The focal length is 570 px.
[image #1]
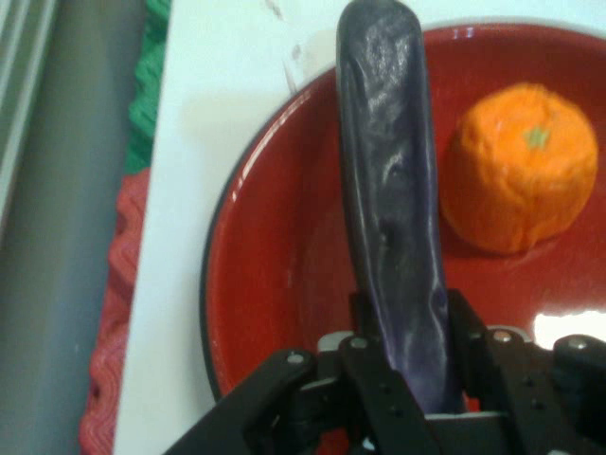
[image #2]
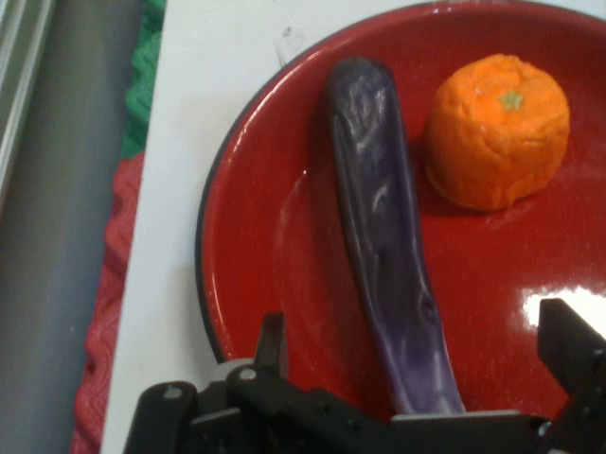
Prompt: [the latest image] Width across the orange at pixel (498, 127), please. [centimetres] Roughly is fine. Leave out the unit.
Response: 6

